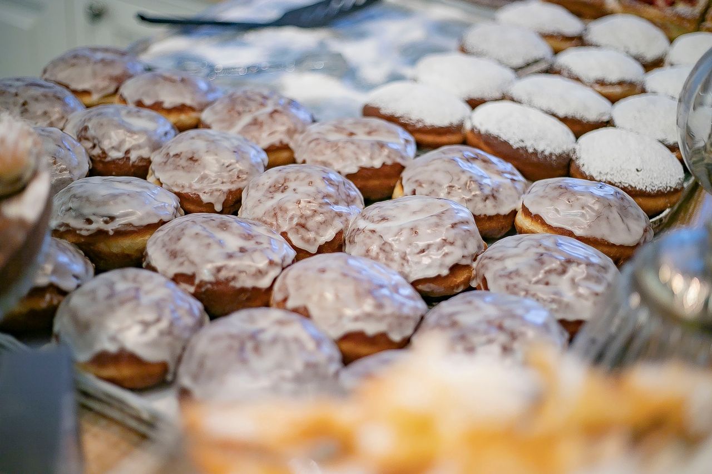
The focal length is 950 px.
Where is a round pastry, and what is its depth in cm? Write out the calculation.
Pixel: (258, 359)
Edge pixels: (178, 369), (337, 352)
Size in pixels = sqrt((337 - 178)^2 + (369 - 352)^2) = 160 px
True size ≈ 8.8 cm
Distance from the camera = focal length * true size / size in pixels = 950 * 8.8 / 160 = 52.2 cm
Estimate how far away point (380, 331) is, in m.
0.58
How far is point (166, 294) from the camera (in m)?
0.57
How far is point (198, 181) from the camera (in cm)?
72.7
